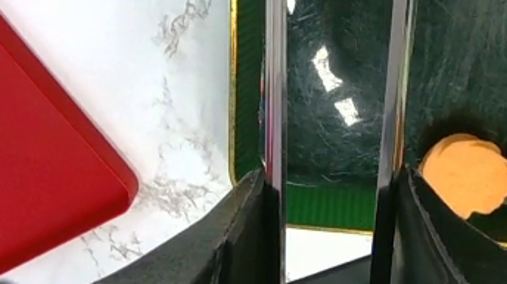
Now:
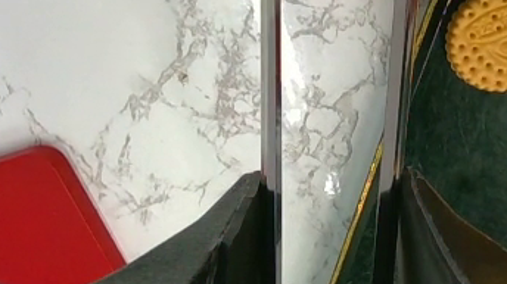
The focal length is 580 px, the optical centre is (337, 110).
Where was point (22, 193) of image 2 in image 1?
out of view
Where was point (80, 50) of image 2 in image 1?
out of view
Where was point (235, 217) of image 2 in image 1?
on the gripper
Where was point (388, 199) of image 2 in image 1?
on the gripper
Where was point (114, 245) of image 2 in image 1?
out of view
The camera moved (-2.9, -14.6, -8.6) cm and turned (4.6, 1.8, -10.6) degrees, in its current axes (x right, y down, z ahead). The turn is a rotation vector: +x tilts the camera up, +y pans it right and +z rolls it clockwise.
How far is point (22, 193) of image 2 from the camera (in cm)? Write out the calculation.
Match in image 1: out of view, so can't triangulate
Depth by eye: about 30.5 cm
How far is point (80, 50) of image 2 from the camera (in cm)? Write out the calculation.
Match in image 1: out of view, so can't triangulate
Depth by eye: about 28.2 cm
